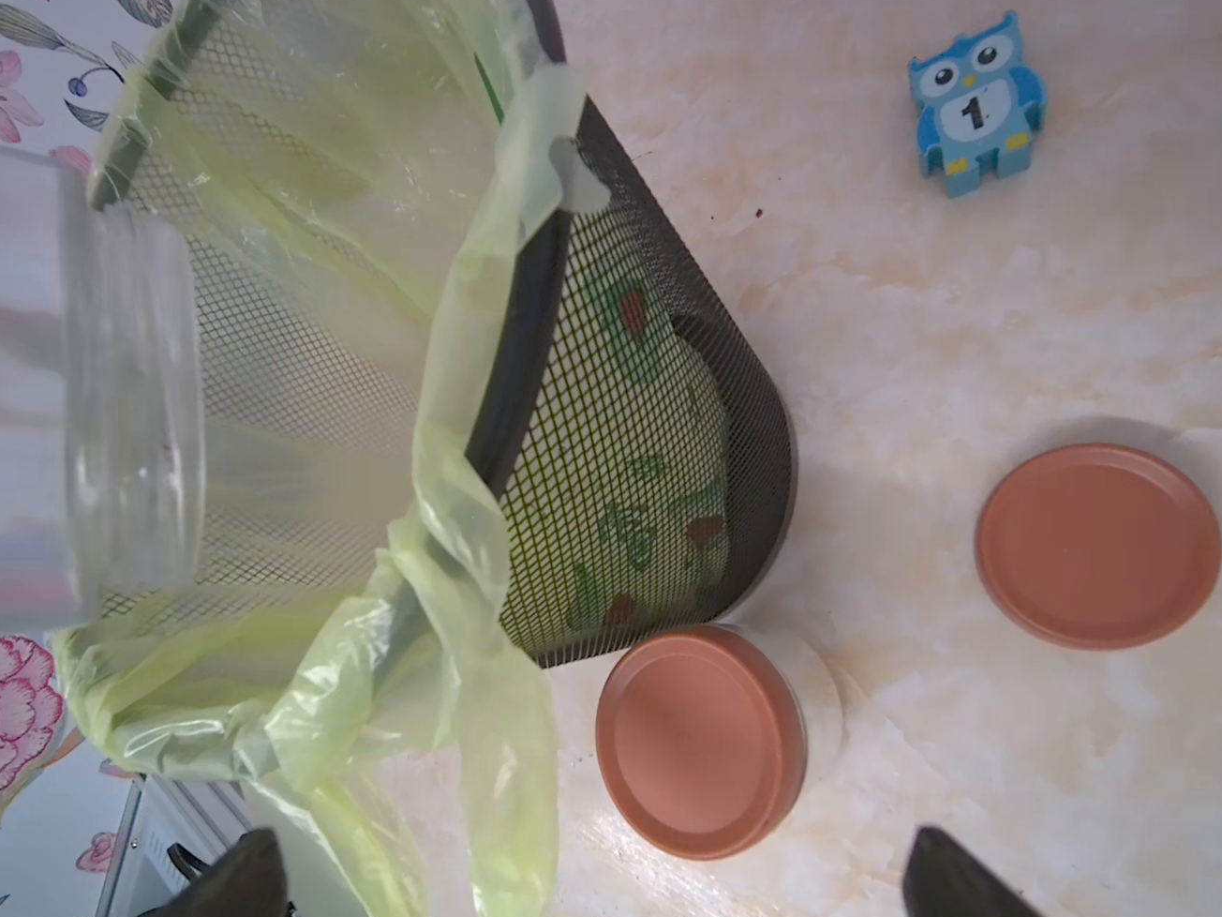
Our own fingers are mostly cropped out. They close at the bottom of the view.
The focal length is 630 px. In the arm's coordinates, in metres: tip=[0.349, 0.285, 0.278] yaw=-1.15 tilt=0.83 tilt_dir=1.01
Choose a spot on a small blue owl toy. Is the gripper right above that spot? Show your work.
Small blue owl toy: pixel (978, 93)
Where the gripper would land: (870, 725)
Gap right in the picture ≈ 0.074 m
Gap up in the picture ≈ 0.282 m
Picture right, in the arm's axes = (cos(yaw), sin(yaw)) = (cos(-1.15), sin(-1.15)) = (0.408, -0.913)
Picture up, in the arm's axes = (-sin(yaw), cos(yaw)) = (0.913, 0.408)
Move = gap right × picture right + gap up × picture up = 0.074 × (0.408, -0.913) + 0.282 × (0.913, 0.408) = (0.288, 0.047) m
Target = tip + move = (0.349, 0.285) + (0.288, 0.047) = (0.637, 0.332) m
Length of the move = √(0.288² + 0.047²) = 0.292 m
Lined up (within 0.02 m)? 0.292 ≥ 0.02, so no
